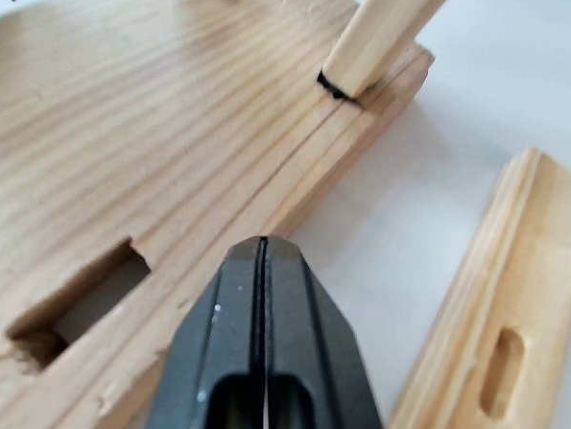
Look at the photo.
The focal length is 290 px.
(1) Which is farther away in this picture, pixel column 170, row 312 or pixel column 151, row 131?
Solution: Pixel column 151, row 131.
(2) What's the z-distance of pixel column 268, row 294 from the camera? Round it.
Solution: 7 centimetres.
(3) Please tell me the depth of pixel column 134, row 10 as seen from the camera. Round it.
Solution: 14 centimetres.
(4) What distance separates pixel column 234, row 50 from the camera? Round it.
Solution: 14 centimetres.
(5) How far are pixel column 84, row 215 and pixel column 151, row 131 from each other? Round it.
Solution: 4 centimetres.
(6) Compute the norm of the vector from pixel column 268, row 294 to pixel column 170, row 312. Round it.
Solution: 3 centimetres.
(7) What's the straight distance from pixel column 85, row 376 over to pixel column 234, row 50? Round it.
Solution: 14 centimetres.
(8) Tell me how far into the scene pixel column 85, row 376 sits, measured from the camera. Round it.
Solution: 7 centimetres.
